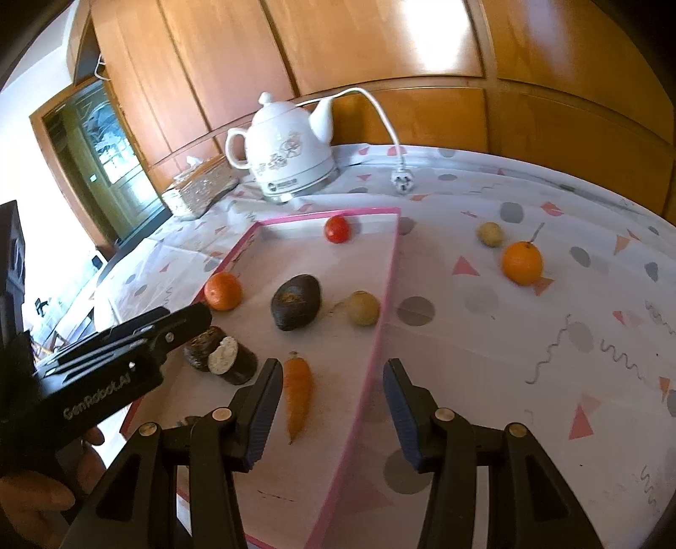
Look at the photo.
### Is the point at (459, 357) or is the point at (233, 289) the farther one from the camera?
The point at (233, 289) is further away.

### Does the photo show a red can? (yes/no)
no

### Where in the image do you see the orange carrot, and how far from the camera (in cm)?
(297, 391), 16.0 cm

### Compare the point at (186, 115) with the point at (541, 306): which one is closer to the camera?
It looks like the point at (541, 306) is nearer.

